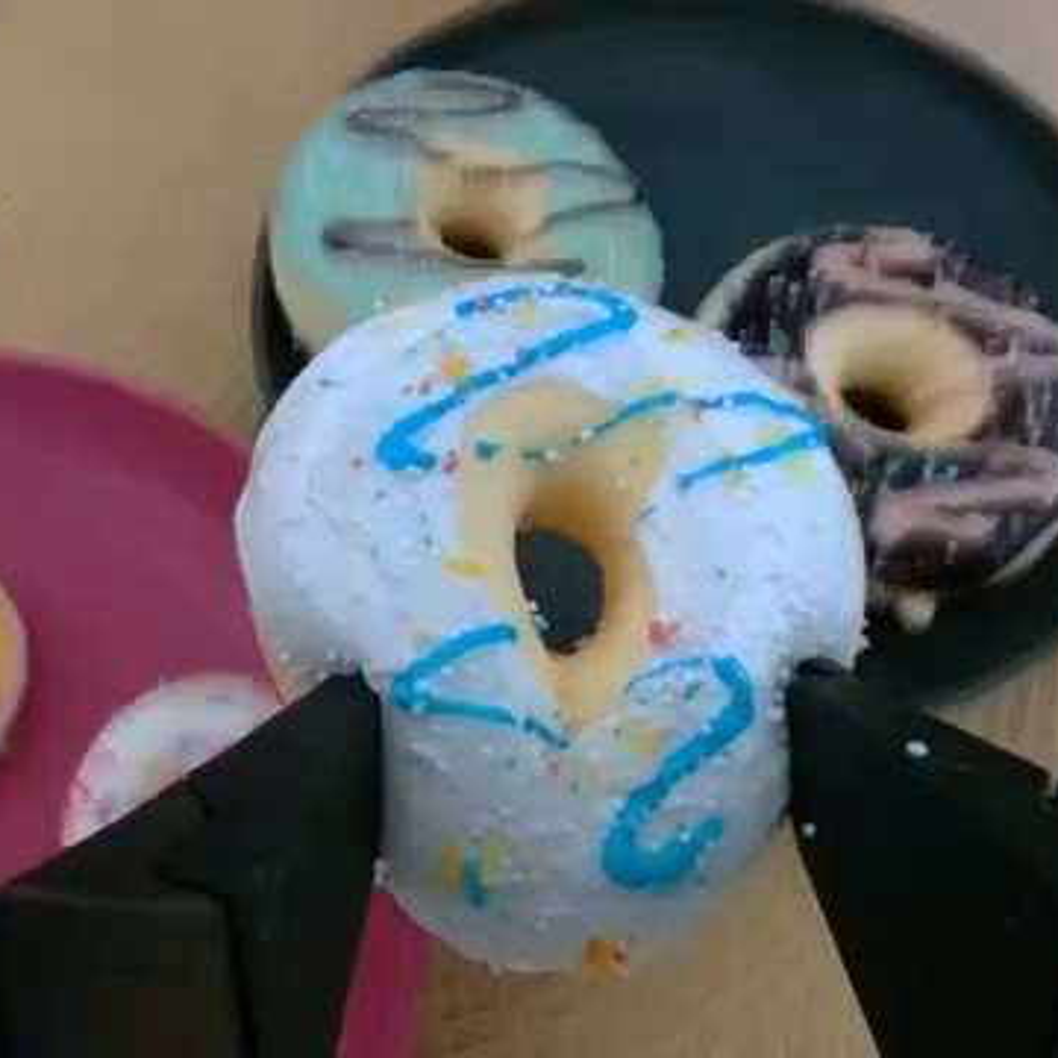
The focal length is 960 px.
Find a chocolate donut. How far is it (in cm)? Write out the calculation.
Position in the image: (915, 342)
Opposite edges: (832, 231), (1029, 561)
Size in pixels = sqrt((1029 - 832)^2 + (561 - 231)^2) = 384 px
Real size ≈ 7.5 cm
Depth = focal length * real size / size in pixels = 960 * 7.5 / 384 = 18.8 cm
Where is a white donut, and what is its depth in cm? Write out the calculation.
Position in the image: (524, 407)
Opposite edges: (418, 308), (725, 880)
Size in pixels = sqrt((725 - 418)^2 + (880 - 308)^2) = 649 px
Real size ≈ 7.1 cm
Depth = focal length * real size / size in pixels = 960 * 7.1 / 649 = 10.5 cm
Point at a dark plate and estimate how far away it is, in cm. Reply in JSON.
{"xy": [792, 119], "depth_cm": 25.9}
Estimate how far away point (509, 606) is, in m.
0.096
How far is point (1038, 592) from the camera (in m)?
0.184
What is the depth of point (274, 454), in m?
0.106
